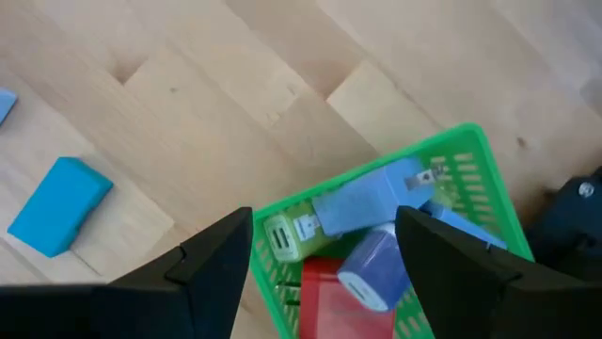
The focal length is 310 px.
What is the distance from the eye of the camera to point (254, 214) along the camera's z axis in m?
0.169

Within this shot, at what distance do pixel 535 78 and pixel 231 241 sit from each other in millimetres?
266

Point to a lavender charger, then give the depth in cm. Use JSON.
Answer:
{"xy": [371, 203], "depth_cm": 16.2}

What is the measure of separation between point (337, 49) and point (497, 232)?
0.163 meters

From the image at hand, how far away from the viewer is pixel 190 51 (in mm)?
223

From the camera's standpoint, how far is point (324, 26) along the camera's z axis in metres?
0.227

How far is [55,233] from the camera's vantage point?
206mm

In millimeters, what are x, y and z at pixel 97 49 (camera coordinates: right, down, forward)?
(-147, -87, 221)

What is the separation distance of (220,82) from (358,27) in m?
0.111

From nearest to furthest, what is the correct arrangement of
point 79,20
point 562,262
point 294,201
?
point 294,201 → point 562,262 → point 79,20

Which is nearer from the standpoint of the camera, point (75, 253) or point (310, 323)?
point (310, 323)

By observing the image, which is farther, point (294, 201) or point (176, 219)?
point (176, 219)

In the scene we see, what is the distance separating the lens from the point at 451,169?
0.206 meters

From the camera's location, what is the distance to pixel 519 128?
234mm

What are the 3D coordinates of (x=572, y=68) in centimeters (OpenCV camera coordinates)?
(21.0, -7.8, 23.4)

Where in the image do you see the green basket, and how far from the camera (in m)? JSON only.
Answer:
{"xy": [470, 154], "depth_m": 0.184}

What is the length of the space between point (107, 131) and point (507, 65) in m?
0.304

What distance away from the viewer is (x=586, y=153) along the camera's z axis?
237 mm

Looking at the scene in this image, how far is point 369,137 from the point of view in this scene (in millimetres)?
230

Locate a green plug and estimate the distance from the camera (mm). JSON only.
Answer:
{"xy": [281, 239], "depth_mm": 182}
